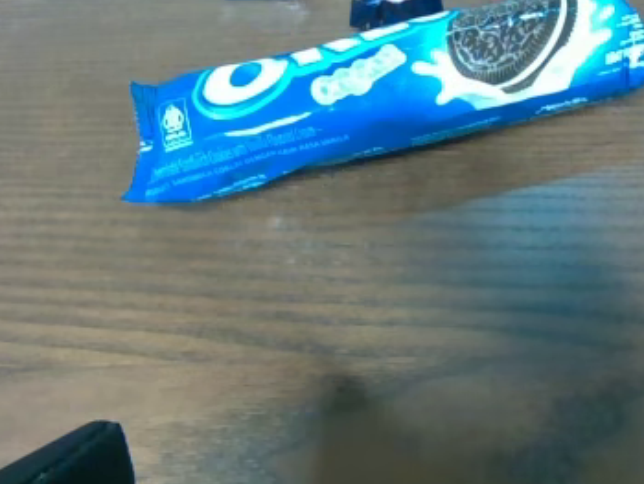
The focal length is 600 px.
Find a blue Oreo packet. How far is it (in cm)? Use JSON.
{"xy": [440, 76], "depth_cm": 19.3}
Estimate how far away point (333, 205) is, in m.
0.216
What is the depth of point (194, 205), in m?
0.221
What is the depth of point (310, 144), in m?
0.198
